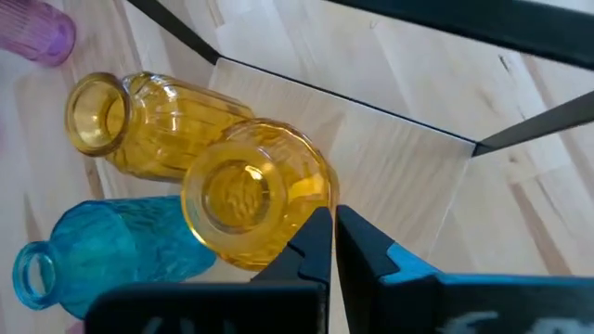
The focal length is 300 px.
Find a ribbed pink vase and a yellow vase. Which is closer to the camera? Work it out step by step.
Ribbed pink vase: pixel (38, 31), depth ≈ 30.3 cm
Yellow vase: pixel (145, 120), depth ≈ 13.4 cm
Compare the depths: 13.4 < 30.3
Closer to the camera: yellow vase
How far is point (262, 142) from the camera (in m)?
0.128
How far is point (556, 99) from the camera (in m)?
0.216
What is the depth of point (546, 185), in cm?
21.5
